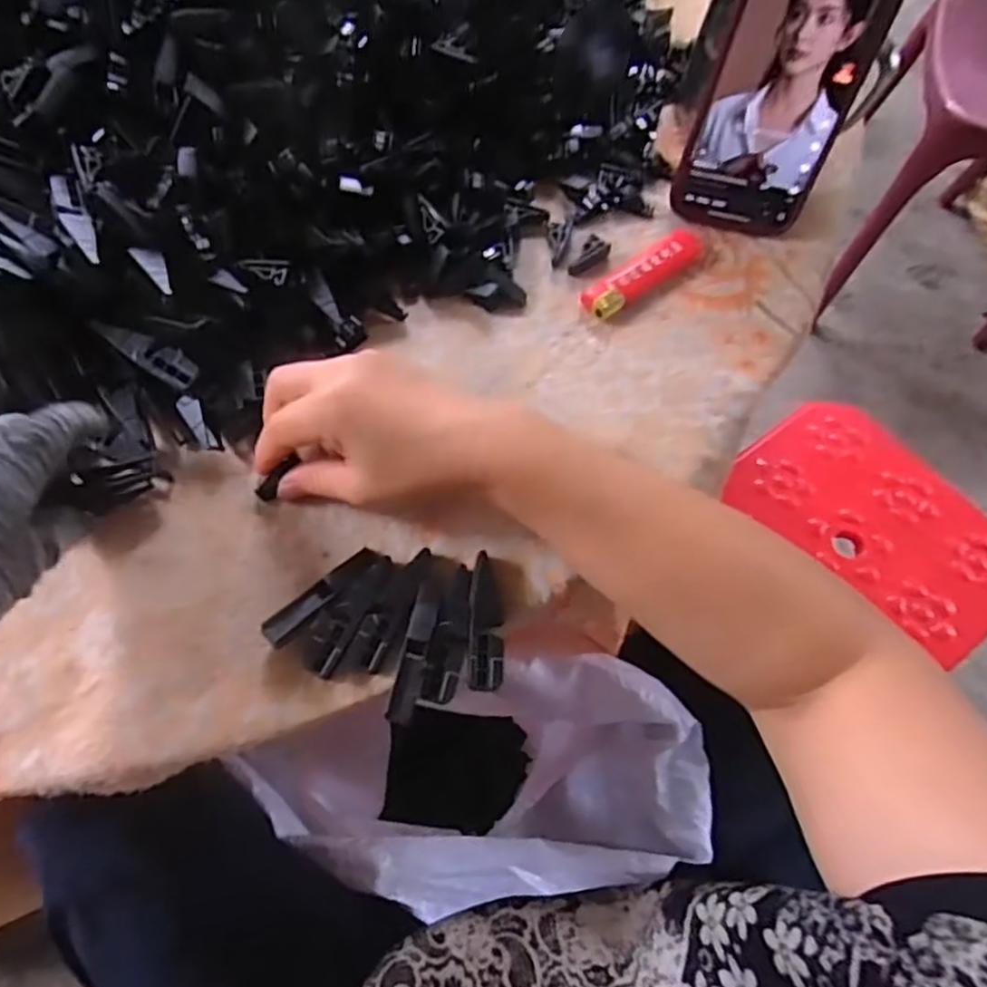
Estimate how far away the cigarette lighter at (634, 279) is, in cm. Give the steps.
Edge pixels: (585, 312), (701, 238)
Real size ≈ 8.1 cm
Size in pixels = √((701 - 585)² + (312 - 238)²) = 138 px
Focal length ≈ 670 px
Distance = focal length · real size / size in pixels = 670 · 8.1 / 138 = 39.3 cm
